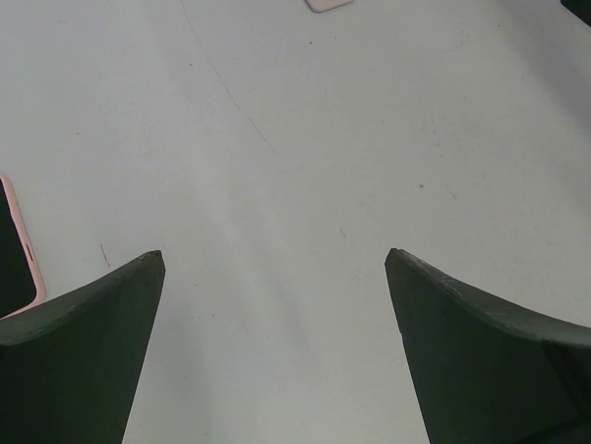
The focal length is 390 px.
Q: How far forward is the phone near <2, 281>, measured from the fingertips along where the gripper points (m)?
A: It's 0.096 m.
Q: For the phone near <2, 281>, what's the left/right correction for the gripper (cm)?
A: About 25.8 cm left, I think.
